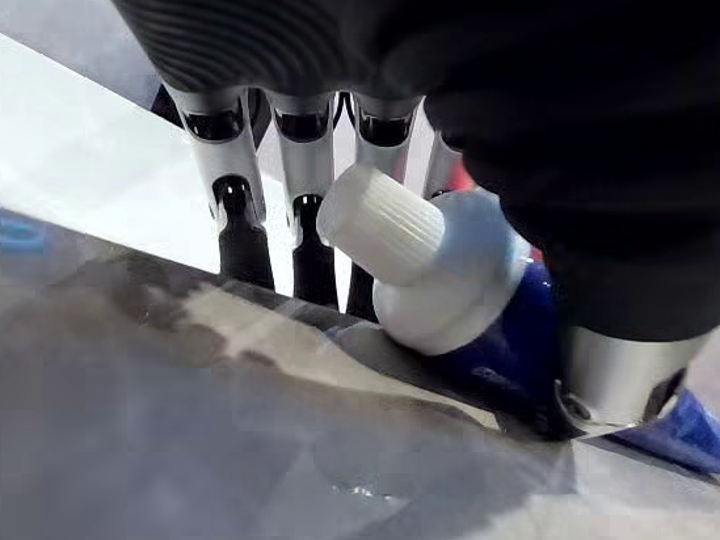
Kindly provide the distance between the point at (74, 243) and the point at (84, 370).
A: 0.021 m
B: 0.075 m
C: 0.011 m
D: 0.040 m

D

What's the z-distance of the point at (74, 243) from the camera?
A: 0.052 m
B: 0.098 m

B

Report the depth value at the point at (207, 484).
A: 0.064 m
B: 0.188 m
C: 0.323 m
D: 0.110 m

A

The point at (87, 349) is how far from the point at (693, 260)?
A: 0.059 m
B: 0.103 m

B

If you measured straight from the point at (159, 452) to the point at (165, 340) with a ruler, what would you get?
A: 0.009 m
B: 0.024 m
C: 0.014 m

B

Range to the point at (159, 452)?
A: 0.097 m
B: 0.030 m
C: 0.044 m
D: 0.066 m

D

please estimate depth for the point at (87, 349)
A: 0.240 m
B: 0.076 m
C: 0.135 m
D: 0.043 m

B

